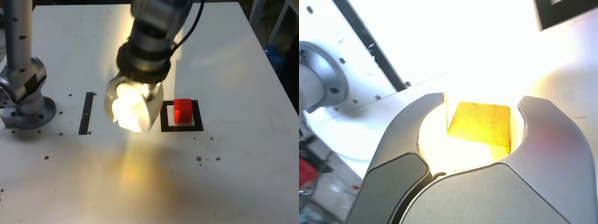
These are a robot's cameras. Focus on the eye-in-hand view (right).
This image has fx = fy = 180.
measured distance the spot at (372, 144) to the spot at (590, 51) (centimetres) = 36.2
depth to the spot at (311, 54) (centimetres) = 25.0
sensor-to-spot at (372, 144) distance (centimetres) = 36.2
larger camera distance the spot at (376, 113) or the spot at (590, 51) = spot at (376, 113)
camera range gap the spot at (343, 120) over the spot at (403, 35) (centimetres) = 13.6
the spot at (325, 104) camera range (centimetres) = 29.9
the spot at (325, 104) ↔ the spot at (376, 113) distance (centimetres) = 8.5
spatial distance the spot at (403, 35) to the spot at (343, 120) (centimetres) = 22.6
